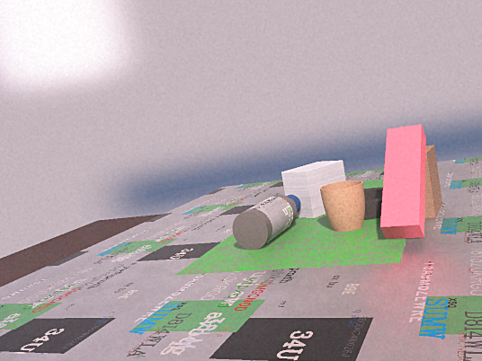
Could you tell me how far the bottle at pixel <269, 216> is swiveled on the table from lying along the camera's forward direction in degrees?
About 29°
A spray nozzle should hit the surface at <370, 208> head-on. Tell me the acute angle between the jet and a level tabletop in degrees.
About 0°
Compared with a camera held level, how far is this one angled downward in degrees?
About 7°
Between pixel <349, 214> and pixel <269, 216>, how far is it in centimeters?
About 10.4 centimetres
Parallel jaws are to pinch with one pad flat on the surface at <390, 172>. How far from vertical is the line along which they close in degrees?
About 44°
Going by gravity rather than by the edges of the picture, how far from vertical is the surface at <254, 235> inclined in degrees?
About 0°
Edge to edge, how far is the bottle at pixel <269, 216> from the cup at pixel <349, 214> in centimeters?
About 5.1 centimetres
